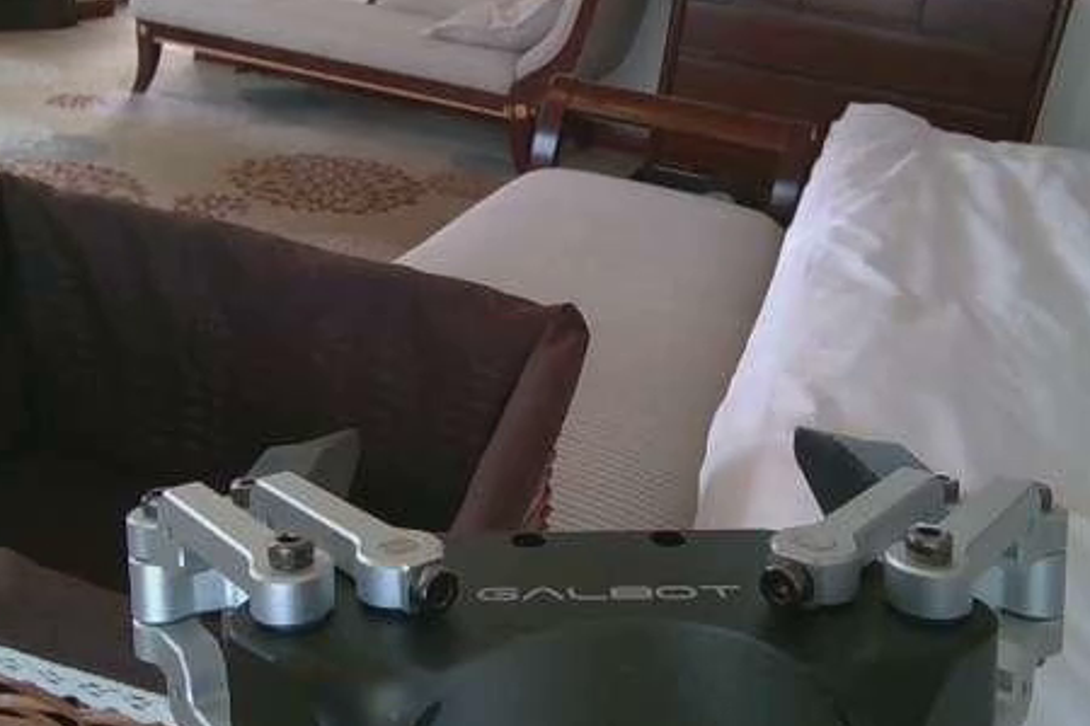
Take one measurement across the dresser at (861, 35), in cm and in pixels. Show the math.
Real size: about 113.0 cm
Edges: (672, 9), (1051, 63)
Apparent size = sqrt((1051 - 672)^2 + (63 - 9)^2) = 383 px
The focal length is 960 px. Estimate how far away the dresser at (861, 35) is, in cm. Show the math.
Depth = focal length * real size / apparent size = 960 * 113.0 / 383 = 283.2 cm
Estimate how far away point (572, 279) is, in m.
1.204
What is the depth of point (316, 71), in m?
3.299
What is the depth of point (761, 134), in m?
1.648
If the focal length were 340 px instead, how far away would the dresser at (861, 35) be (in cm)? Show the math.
Depth = focal length * real size / apparent size = 340 * 113.0 / 383 = 100.3 cm
